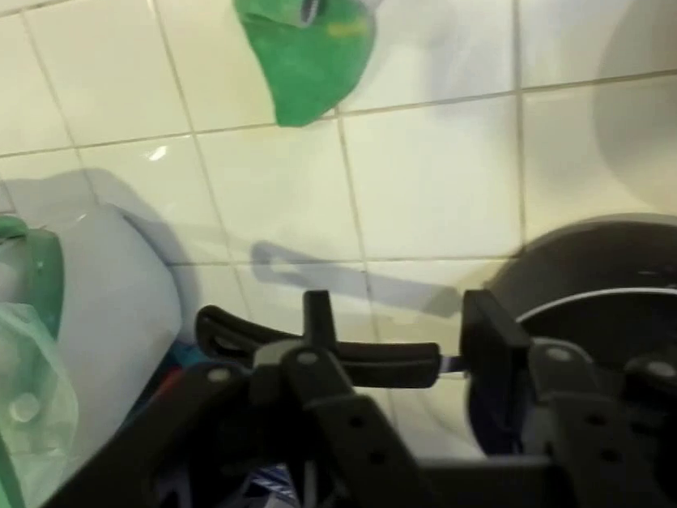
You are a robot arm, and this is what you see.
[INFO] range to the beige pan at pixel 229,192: no beige pan in view
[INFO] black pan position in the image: 662,326
